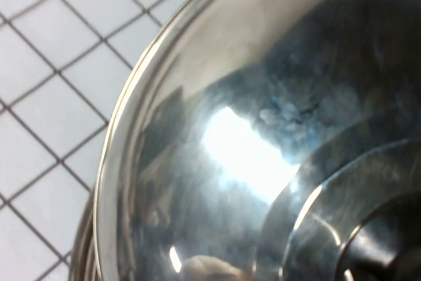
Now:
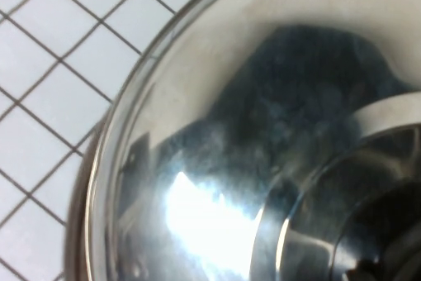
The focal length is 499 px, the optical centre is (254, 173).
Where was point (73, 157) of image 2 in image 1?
[59, 169]
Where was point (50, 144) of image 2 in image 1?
[36, 153]
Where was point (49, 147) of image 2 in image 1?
[34, 156]
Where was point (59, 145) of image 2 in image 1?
[44, 155]
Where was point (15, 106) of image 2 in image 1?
[4, 111]
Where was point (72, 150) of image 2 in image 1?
[58, 161]
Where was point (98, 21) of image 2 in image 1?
[101, 40]
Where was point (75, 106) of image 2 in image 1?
[67, 118]
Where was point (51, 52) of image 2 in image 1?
[49, 63]
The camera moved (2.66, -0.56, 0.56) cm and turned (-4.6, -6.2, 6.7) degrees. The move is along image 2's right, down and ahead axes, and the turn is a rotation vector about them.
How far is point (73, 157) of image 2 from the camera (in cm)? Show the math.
In image 1: (59, 169)
Lens distortion: small
With the camera's turn undone = (59, 169) rotated by (4.6, 6.2, -6.7) degrees = (117, 149)
Shift in x = 117 - 73 = 44 px
Pixels from centre = 117 - 254 = -137 px
Depth = (focal length × move right - pixels from centre × move ahead) / shift = (499 × 2.66 - (-137) × 0.56) / 44 = (1327.34 - (-76.72)) / 44 = 1404.06 / 44 = 31.9 cm
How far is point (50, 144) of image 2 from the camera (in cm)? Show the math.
In image 1: (36, 153)
Lens distortion: small
With the camera's turn undone = (36, 153) rotated by (4.6, 6.2, -6.7) degrees = (94, 136)
Shift in x = 94 - 50 = 44 px
Pixels from centre = 94 - 254 = -160 px
Depth = (focal length × move right - pixels from centre × move ahead) / shift = (499 × 2.66 - (-160) × 0.56) / 44 = (1327.34 - (-89.6)) / 44 = 1416.94 / 44 = 32.2 cm
